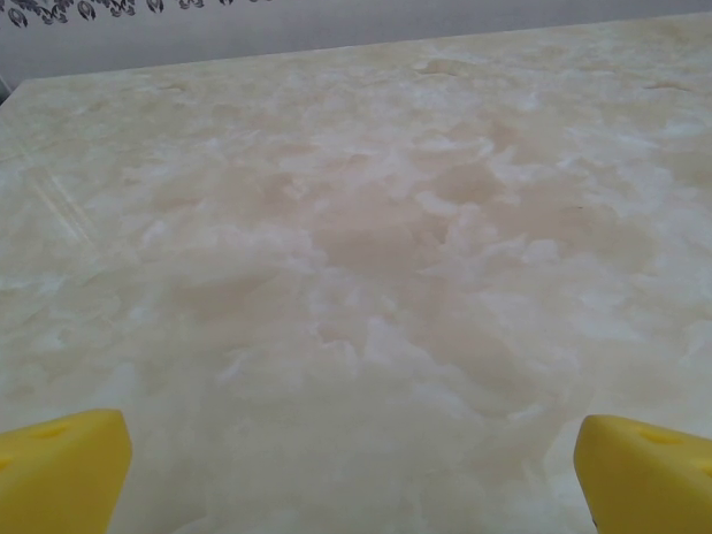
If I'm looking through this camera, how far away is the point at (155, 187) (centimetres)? 26.9 centimetres
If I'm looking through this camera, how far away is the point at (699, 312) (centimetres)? 19.4 centimetres
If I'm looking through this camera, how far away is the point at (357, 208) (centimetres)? 25.0 centimetres
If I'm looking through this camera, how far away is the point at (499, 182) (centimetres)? 25.4 centimetres
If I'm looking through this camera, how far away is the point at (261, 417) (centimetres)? 17.5 centimetres
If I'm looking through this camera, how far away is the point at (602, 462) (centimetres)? 8.5 centimetres
